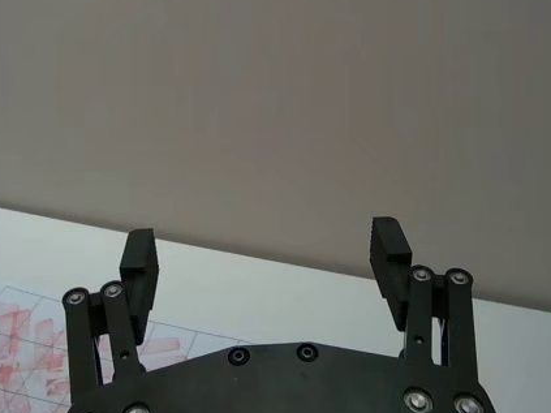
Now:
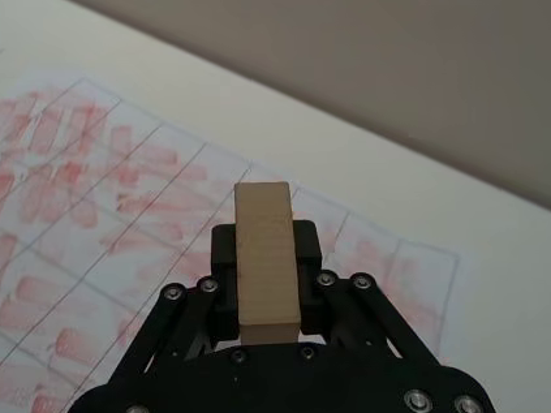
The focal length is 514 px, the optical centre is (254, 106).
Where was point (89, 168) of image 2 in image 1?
[19, 365]
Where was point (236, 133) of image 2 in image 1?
hidden
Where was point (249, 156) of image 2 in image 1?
[154, 318]
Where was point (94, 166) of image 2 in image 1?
[23, 362]
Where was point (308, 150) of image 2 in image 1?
[202, 299]
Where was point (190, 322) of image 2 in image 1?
on the gripper
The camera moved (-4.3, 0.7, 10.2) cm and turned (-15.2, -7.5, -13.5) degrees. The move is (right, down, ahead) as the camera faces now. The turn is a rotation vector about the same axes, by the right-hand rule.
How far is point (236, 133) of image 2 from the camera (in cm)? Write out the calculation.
Match in image 1: hidden, so can't triangulate
Depth ~ 32.8 cm
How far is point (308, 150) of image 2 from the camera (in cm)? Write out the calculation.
Match in image 1: (202, 299)
Lens distortion: small
Corrected for the turn = (202, 299) rotated by (15.2, 7.5, 13.5) degrees = (245, 146)
Disparity in x = 245 - 308 = -63 px
Pixels from centre = 245 - 254 = -9 px
Depth = (focal length * move right - pixels from centre * move ahead) / disparity = (514 * (-4.3) - (-9) * 10.2) / (-63) = (-2210.2 - (-91.8)) / (-63) = -2118.4 / (-63) = 33.6 cm
